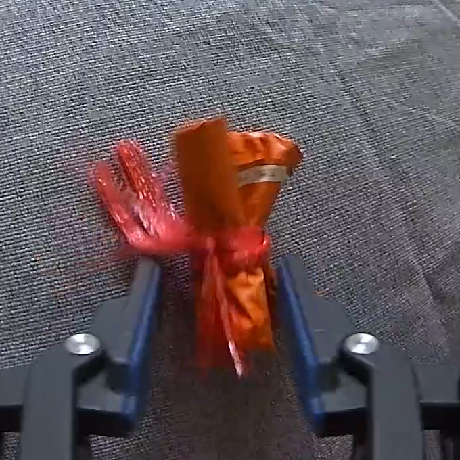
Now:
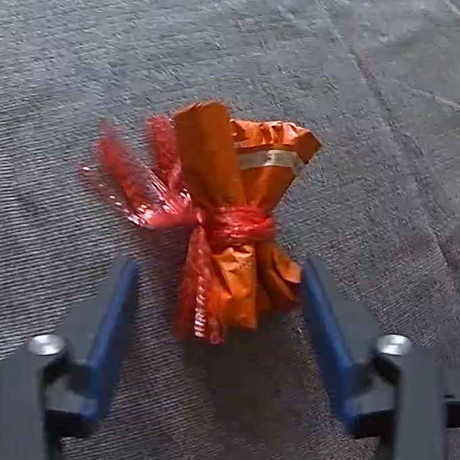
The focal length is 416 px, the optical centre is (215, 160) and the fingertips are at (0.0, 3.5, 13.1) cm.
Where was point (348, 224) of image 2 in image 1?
[323, 260]
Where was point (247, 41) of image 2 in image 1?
[218, 59]
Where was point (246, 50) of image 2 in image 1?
[216, 69]
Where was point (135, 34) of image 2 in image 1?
[95, 54]
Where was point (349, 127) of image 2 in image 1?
[329, 152]
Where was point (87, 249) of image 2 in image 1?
[43, 291]
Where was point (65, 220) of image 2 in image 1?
[20, 260]
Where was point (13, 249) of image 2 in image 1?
out of view
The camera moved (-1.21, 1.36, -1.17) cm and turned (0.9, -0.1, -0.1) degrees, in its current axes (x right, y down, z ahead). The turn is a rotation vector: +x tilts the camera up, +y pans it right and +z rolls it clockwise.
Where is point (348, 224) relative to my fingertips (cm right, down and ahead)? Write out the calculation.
Same point in image 1: (323, 260)
Lens distortion: small
Without the rotation = (323, 260) rotated by (-0.9, 0.1, 0.1) degrees = (324, 267)
Parallax in y = 267 - 224 = 43 px
Pixels from centre = 267 - 160 = 107 px
Depth = (focal length * move down - pixels from centre * move ahead) / parallax = (416 * 1.36 - 107 * (-1.17)) / 43 = (565.76 - (-125.19)) / 43 = 690.95 / 43 = 16.1 cm
Right of the camera ~ 5.3 cm
Down from the camera ~ 2.6 cm
Offset = (right, down, depth) - fingertips = (5.3, 2.6, 16.1) - (0.0, 3.5, 13.1) = (5.3, -0.9, 3.0) cm
Between the fingers? no
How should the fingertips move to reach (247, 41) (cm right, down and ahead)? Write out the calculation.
Same point in image 1: (218, 59)
Lens distortion: small
Without the rotation = (218, 59) rotated by (-0.9, 0.1, 0.1) degrees = (219, 66)
Parallax in x = 219 - 247 = -28 px
Pixels from centre = 219 - 215 = 4 px
Depth = (focal length * move right - pixels from centre * move ahead) / parallax = (416 * (-1.21) - 4 * (-1.17)) / (-28) = (-503.36 - (-4.68)) / (-28) = -498.68 / (-28) = 17.8 cm
Right of the camera = (x - centre x) * depth / focal length = (247 - 215) * 17.8 / 416 = 1.4 cm
Down from the camera = (y - centre y) * depth / focal length = (41 - 160) * 17.8 / 416 = -5.1 cm
Offset = (right, down, depth) - fingertips = (1.4, -5.1, 17.8) - (0.0, 3.5, 13.1) = (1.4, -8.6, 4.7) cm
Between the fingers? no
